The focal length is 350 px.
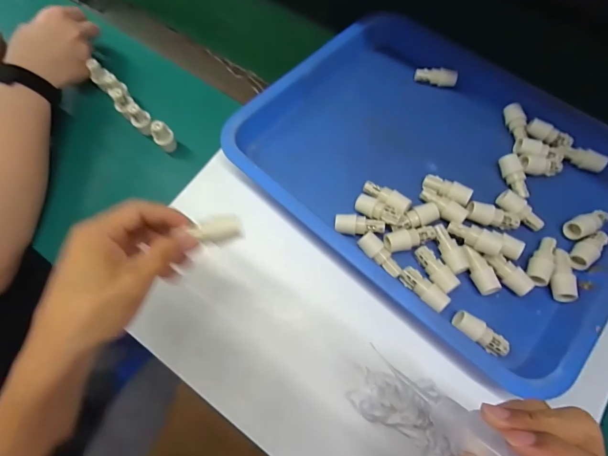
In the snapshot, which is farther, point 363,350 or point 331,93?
point 331,93

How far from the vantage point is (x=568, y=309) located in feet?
1.16

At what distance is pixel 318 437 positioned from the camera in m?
0.33

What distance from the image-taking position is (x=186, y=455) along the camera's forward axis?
0.45 m

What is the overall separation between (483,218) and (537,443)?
9.97 inches

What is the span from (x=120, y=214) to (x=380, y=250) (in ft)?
0.81

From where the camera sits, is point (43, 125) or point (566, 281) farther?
point (43, 125)

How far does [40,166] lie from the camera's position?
42.7 centimetres

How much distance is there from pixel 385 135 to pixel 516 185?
0.17m

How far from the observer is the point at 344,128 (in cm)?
46.4

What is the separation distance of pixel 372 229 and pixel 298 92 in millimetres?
209

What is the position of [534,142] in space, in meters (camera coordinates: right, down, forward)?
(0.281, -0.104, 0.425)

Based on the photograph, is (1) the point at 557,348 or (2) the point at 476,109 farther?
(2) the point at 476,109

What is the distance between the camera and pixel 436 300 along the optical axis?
1.132 feet

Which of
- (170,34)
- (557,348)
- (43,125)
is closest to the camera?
(557,348)

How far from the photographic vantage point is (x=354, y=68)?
0.47 m

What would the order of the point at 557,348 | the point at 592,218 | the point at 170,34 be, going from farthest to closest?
the point at 170,34, the point at 592,218, the point at 557,348

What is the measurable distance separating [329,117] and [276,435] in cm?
37.4

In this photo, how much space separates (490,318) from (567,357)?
2.74 inches

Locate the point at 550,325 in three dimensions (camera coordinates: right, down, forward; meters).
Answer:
(0.248, 0.098, 0.350)

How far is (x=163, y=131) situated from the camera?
16.96 inches

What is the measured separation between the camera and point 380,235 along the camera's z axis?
382mm

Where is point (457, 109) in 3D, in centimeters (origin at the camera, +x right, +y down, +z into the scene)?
(21.0, -16.2, 47.7)
